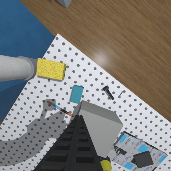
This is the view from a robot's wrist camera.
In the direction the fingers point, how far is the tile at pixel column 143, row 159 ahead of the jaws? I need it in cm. Close to 17.8 centimetres.
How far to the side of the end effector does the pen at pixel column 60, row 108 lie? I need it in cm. Just about 9.8 centimetres to the left.
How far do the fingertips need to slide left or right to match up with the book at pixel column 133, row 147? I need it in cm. About 21.8 centimetres to the right.
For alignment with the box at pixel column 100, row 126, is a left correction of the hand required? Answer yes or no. no
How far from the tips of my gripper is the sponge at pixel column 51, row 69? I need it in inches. My estimate: 8.7 inches.
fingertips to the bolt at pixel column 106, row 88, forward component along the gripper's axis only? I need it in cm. 17.0 centimetres in the pointing direction.
